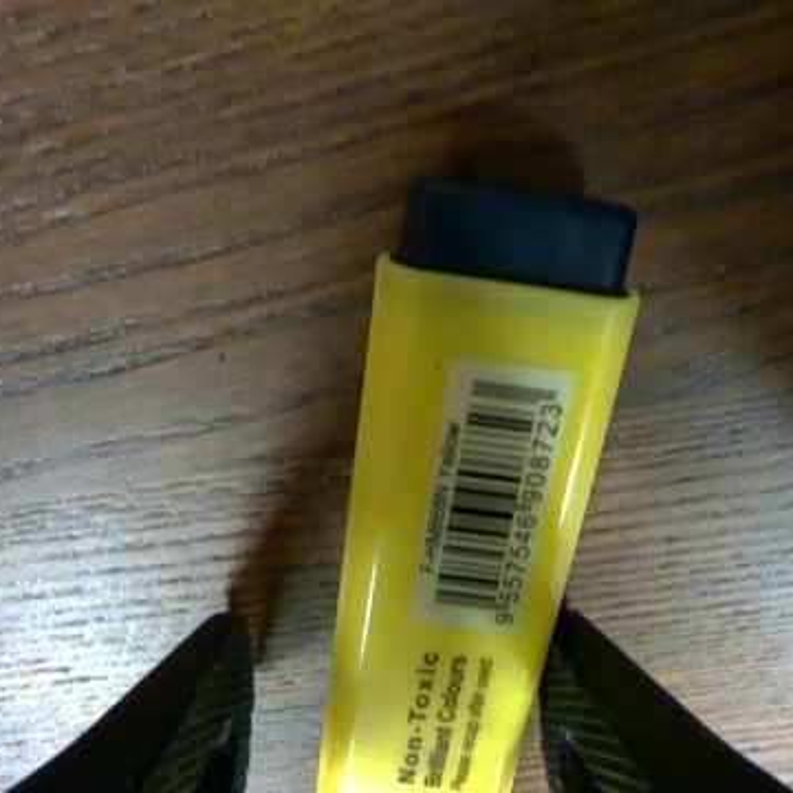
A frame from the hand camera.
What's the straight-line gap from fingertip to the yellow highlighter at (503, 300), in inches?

approximately 2.0 inches

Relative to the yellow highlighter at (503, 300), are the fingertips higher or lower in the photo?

lower

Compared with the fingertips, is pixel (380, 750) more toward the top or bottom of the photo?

bottom

